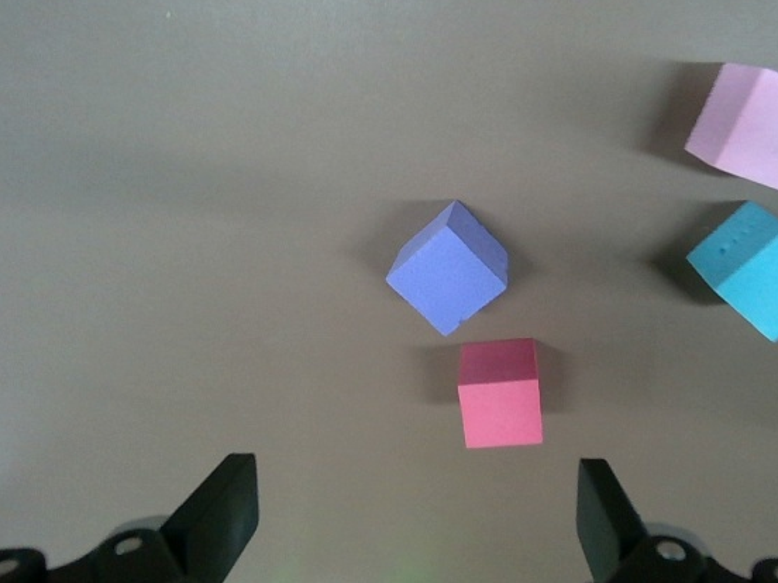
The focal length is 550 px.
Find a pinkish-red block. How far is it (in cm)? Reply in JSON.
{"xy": [499, 371], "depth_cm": 41.3}
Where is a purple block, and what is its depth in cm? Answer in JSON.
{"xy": [773, 128], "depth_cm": 31.5}
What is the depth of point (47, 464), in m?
0.54
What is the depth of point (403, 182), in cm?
40.2
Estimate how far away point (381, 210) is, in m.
0.41
